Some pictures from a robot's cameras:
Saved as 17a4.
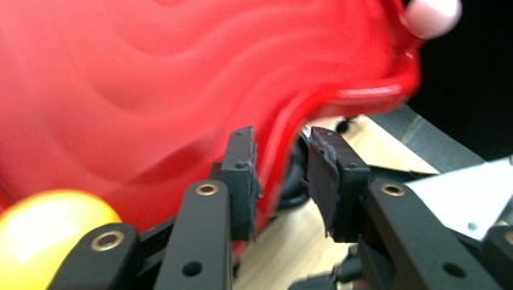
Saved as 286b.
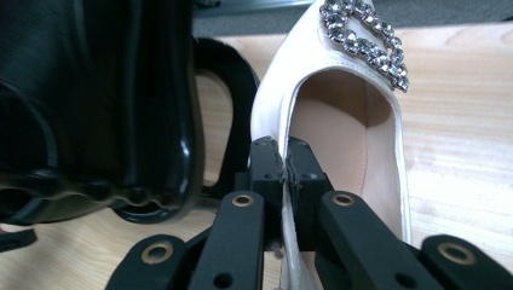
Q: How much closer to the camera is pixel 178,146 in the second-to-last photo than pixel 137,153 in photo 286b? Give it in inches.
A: 1.8 inches
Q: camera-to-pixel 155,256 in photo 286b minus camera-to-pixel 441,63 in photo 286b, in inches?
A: about -8.0 inches
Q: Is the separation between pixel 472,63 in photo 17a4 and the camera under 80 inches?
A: yes
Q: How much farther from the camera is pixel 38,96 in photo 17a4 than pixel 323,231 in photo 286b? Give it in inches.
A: 1.6 inches
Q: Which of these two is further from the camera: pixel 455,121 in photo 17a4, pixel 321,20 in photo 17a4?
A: pixel 455,121 in photo 17a4
